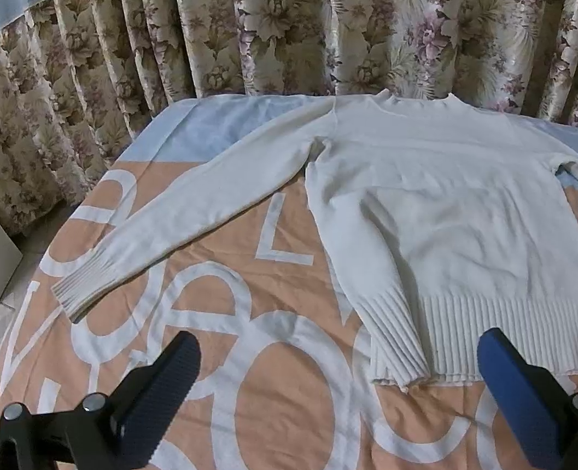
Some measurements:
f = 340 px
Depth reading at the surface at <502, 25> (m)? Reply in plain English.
Estimated at 0.555m.
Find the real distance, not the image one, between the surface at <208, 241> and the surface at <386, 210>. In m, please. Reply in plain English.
Close to 0.211m.
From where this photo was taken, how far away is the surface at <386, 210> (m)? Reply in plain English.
Approximately 0.372m.
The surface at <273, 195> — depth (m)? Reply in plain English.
That's 0.433m.
